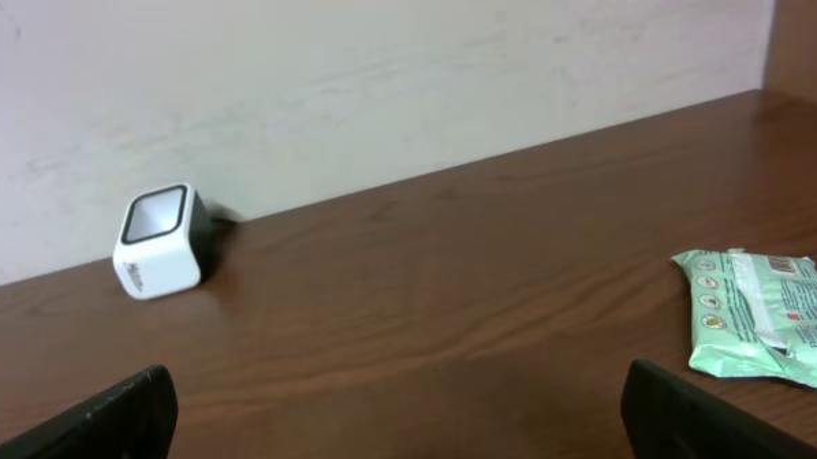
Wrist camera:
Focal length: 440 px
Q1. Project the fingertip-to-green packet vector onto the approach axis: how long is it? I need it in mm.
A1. Only counting the approach direction, the green packet is forward of the fingertip plane by 163 millimetres.

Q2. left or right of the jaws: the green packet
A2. With the gripper as reference, the green packet sits to the right.

